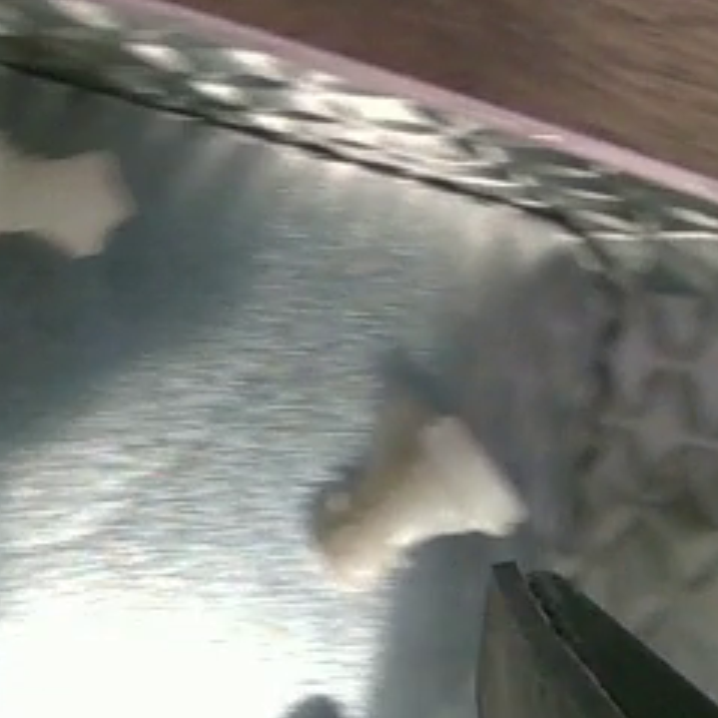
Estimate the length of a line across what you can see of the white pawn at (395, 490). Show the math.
True size: about 2.4 cm
Edge pixels: (320, 519), (489, 455)
Size in pixels = sqrt((489 - 320)^2 + (519 - 455)^2) = 181 px
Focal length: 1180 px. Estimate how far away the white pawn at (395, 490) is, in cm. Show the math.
Distance = focal length * true size / size in pixels = 1180 * 2.4 / 181 = 15.6 cm
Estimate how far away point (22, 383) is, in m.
0.144
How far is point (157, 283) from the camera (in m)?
0.148
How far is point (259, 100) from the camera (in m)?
0.129
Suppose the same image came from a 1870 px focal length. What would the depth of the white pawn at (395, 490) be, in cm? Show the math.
Distance = focal length * true size / size in pixels = 1870 * 2.4 / 181 = 24.8 cm
